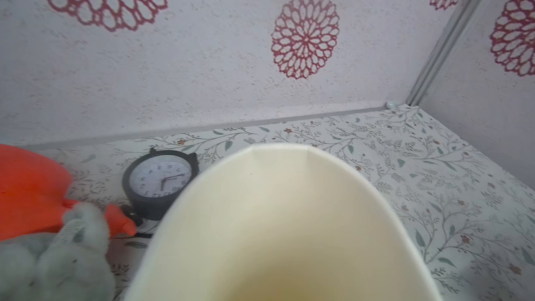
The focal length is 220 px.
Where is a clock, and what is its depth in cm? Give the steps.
Location: (161, 181)
Edge pixels: (132, 207), (178, 151)
Size in pixels = √((178 − 132)² + (207 − 151)²) = 72 px
True size ≈ 10.2 cm
Depth = focal length × true size ÷ size in pixels = 220 × 10.2 ÷ 72 = 31.2 cm
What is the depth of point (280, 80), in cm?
50.7
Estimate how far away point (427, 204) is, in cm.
40.9
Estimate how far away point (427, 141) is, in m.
0.557
